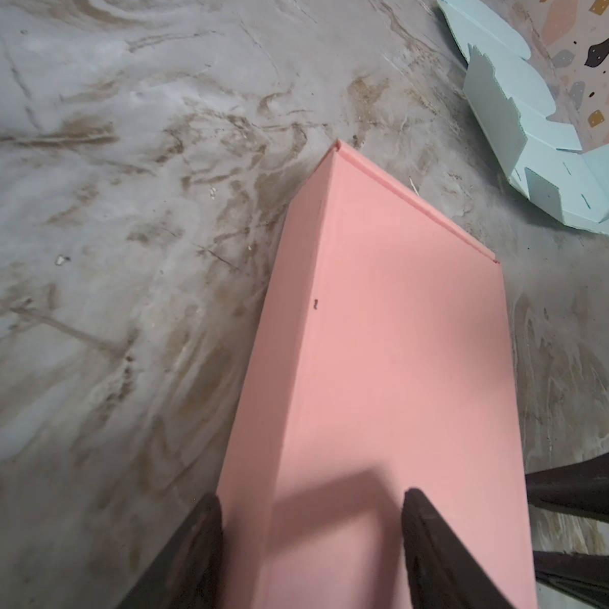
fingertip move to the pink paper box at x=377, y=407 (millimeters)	21 right / 19 up / 19 forward
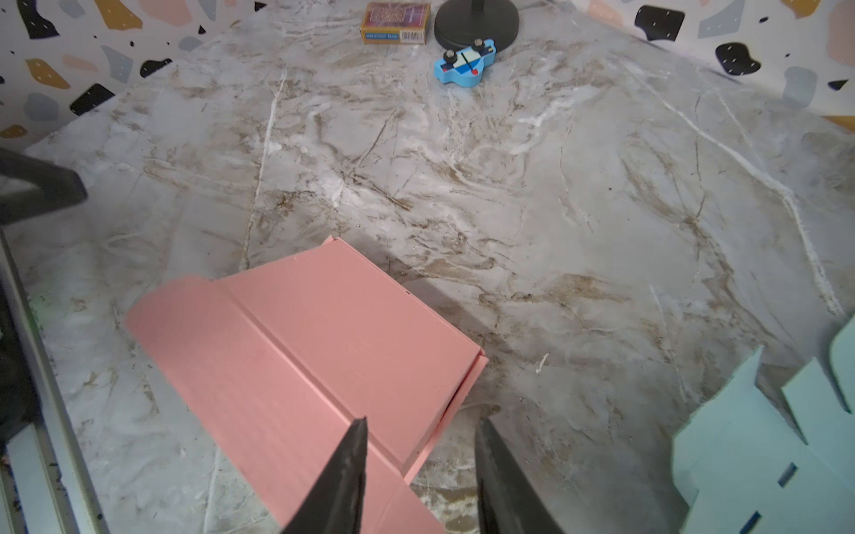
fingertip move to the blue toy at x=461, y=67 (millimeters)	55 right / 122 up / 359 forward
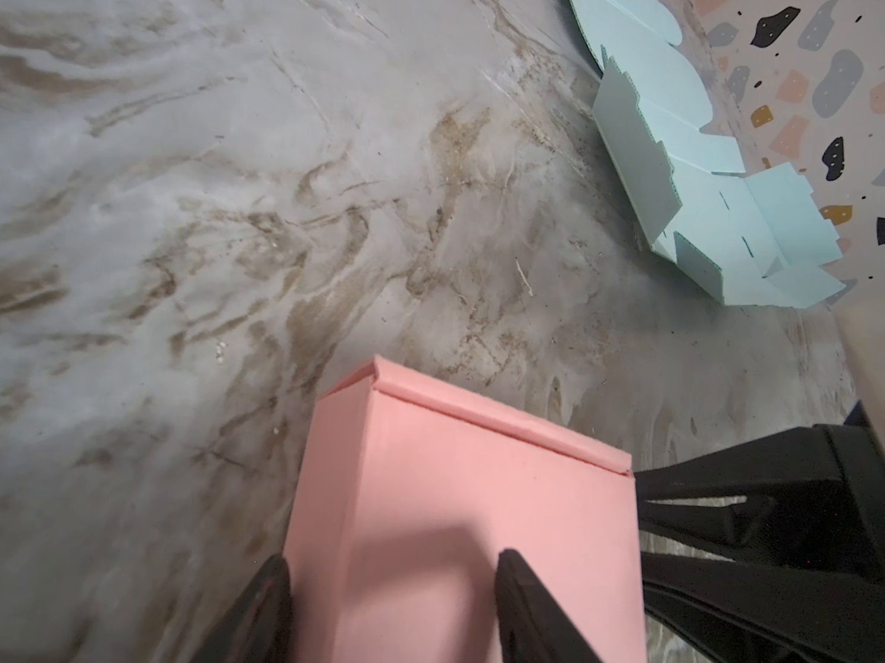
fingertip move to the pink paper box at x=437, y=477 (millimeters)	12 right / 18 up / 13 forward
